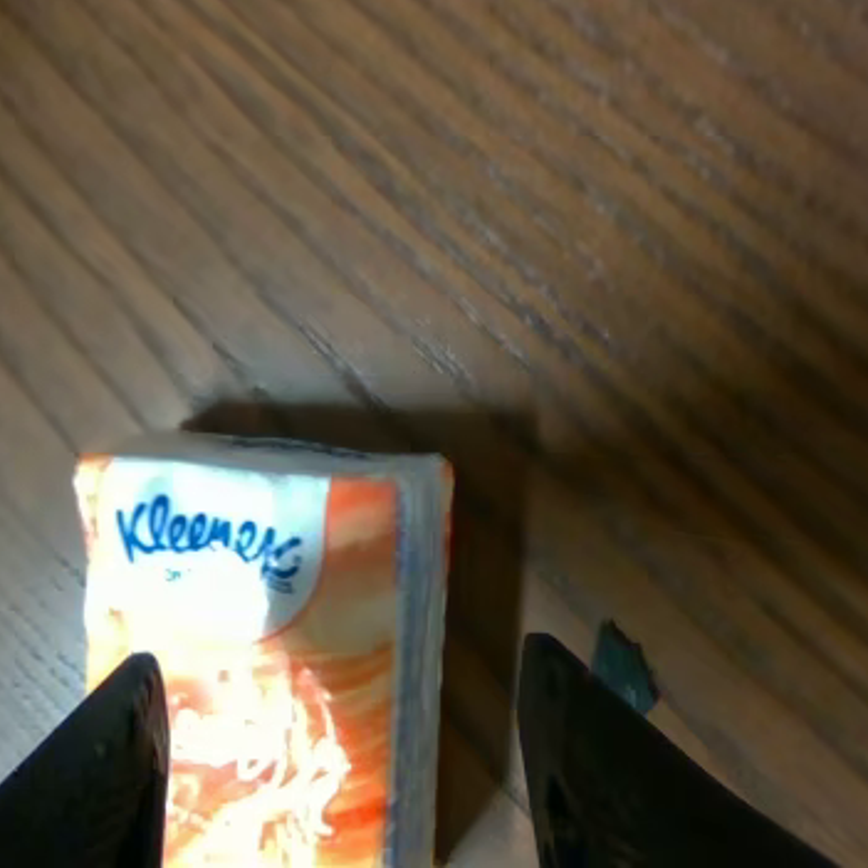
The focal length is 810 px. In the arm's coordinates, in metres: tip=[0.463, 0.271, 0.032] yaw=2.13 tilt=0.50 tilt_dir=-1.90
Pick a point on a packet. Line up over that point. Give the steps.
Packet: pixel (268, 542)
Going straight down, the gripper lands at: (349, 681)
Gap right in the image ~ -0.010 m
Gap up in the image ~ 0.017 m
Image right, in the arm's axes = (cos(yaw), sin(yaw)) = (cos(2.13), sin(2.13)) = (-0.531, 0.848)
Image up, in the arm's axes = (-sin(yaw), cos(yaw)) = (-0.848, -0.531)
Move = gap right * image right + gap up * image up = -0.010 * (-0.531, 0.848) + 0.017 * (-0.848, -0.531) = (-0.009, -0.018) m
Goal = tip + move = (0.463, 0.271) + (-0.009, -0.018) = (0.454, 0.253) m
Length of the move = sqrt((-0.009)**2 + (-0.018)**2) = 0.02012 m
Lined up to begin with (within 0.02 m)? 0.02012 >= 0.02, so no
